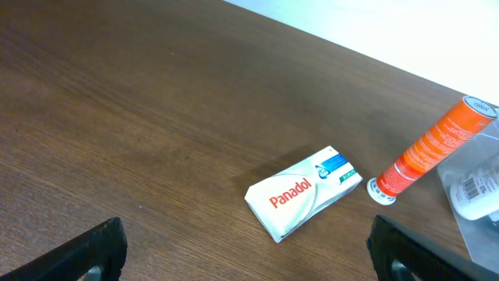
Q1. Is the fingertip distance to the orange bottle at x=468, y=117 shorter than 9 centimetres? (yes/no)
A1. no

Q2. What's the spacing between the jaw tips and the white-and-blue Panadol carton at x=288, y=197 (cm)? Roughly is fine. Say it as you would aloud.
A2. fourteen centimetres

